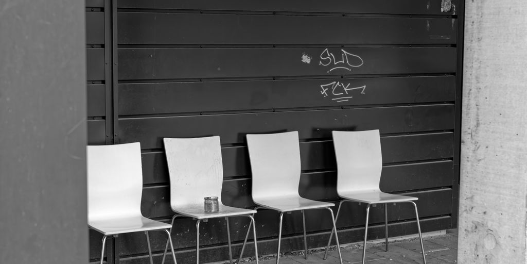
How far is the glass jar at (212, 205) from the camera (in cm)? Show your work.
Endpoints: (211, 196), (211, 213)
Real size ≈ 10.9 cm
Size in pixels = 213 - 196 = 17 px
Focal length ≈ 610 px
Depth = focal length * real size / size in pixels = 610 * 10.9 / 17 = 391.1 cm
